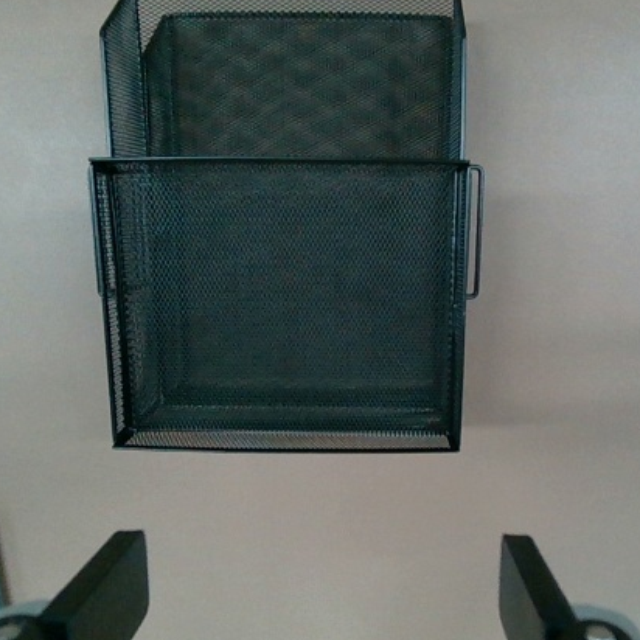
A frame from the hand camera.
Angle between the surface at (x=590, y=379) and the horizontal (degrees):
0 degrees
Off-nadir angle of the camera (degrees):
11 degrees
